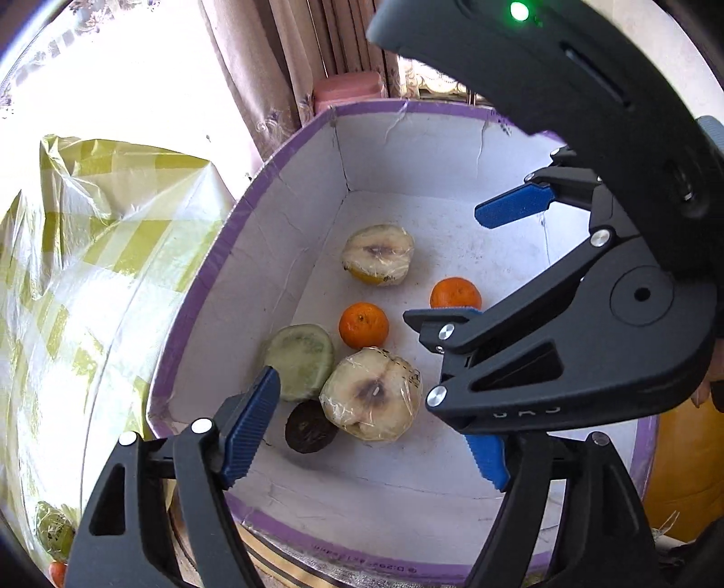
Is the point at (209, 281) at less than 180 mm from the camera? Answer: Yes
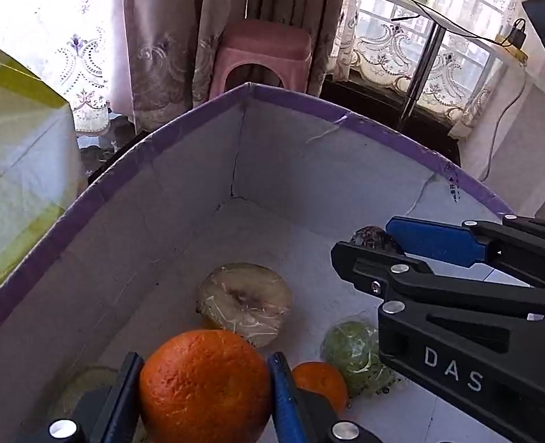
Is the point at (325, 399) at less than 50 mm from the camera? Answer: No
